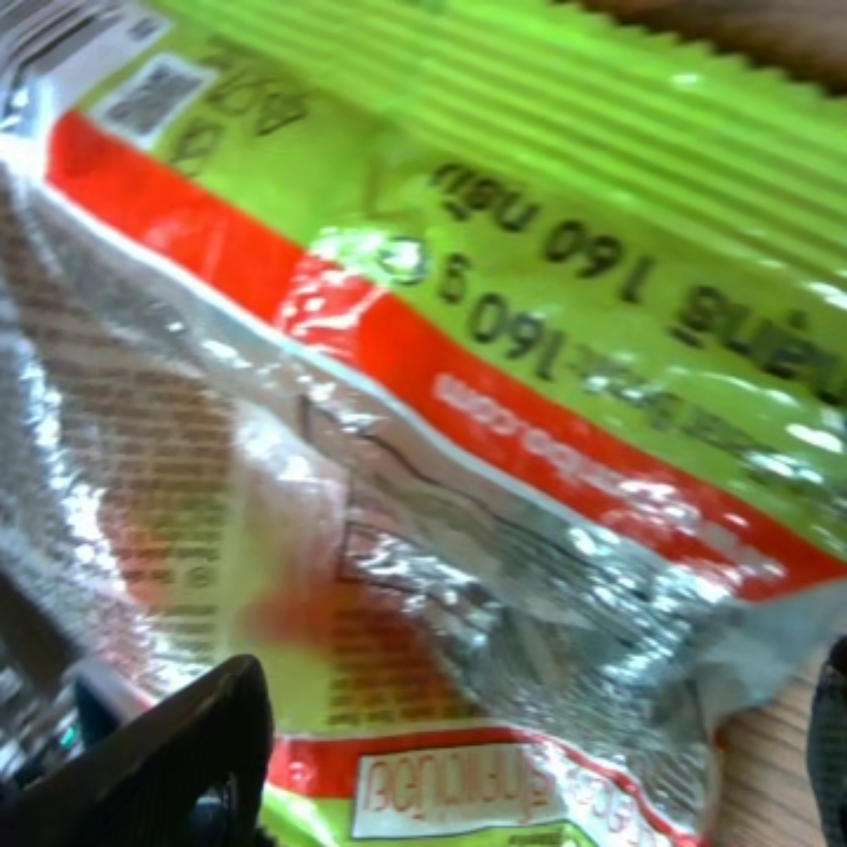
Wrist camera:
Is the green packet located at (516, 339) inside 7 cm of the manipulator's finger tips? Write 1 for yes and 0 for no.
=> 1
